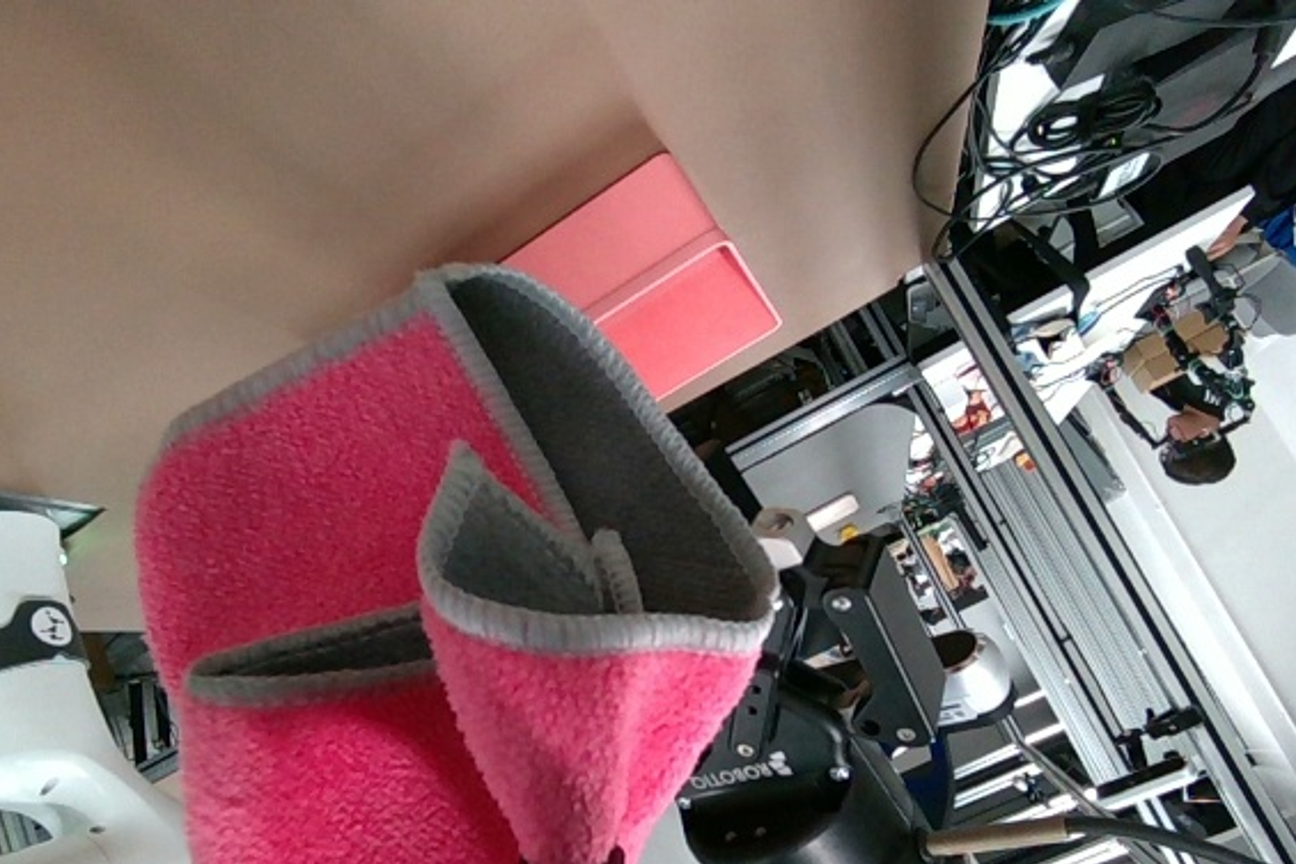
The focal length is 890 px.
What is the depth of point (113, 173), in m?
0.520
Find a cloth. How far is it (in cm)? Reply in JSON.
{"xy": [459, 601], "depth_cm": 12.8}
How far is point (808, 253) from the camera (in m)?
1.056
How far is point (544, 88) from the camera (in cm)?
61.2
